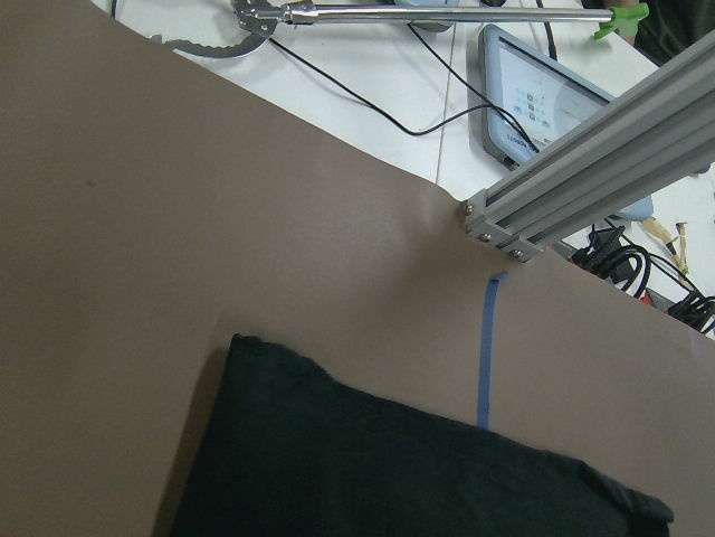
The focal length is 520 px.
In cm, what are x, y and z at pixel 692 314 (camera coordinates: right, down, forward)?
(40.7, 5.3, 63.2)

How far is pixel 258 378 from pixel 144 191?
0.409ft

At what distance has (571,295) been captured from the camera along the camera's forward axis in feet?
1.48

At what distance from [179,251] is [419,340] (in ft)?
0.54

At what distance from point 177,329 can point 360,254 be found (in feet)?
0.43

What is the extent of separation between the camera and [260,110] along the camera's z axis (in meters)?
0.35

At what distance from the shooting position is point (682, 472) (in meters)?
0.44

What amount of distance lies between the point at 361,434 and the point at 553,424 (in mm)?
171

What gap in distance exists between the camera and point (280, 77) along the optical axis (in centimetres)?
52.1

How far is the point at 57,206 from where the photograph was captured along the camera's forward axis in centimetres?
26.8

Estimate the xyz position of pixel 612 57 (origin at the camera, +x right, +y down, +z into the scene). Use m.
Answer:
(0.459, -0.385, 0.934)

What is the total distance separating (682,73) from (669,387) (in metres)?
0.31

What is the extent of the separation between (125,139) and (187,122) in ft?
0.13

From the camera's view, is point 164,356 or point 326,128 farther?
point 326,128

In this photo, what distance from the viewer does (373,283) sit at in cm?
35.0

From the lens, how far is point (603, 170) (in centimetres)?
32.6

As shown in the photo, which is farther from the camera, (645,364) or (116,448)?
(645,364)

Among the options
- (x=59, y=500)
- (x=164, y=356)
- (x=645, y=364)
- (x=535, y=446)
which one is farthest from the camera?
(x=645, y=364)

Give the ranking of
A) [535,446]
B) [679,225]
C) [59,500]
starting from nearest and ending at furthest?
1. [59,500]
2. [535,446]
3. [679,225]

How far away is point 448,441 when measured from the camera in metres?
0.33

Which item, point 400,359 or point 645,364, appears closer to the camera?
point 400,359

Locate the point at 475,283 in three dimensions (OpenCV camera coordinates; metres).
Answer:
(0.090, 0.009, 0.398)

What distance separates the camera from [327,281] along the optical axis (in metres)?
0.33
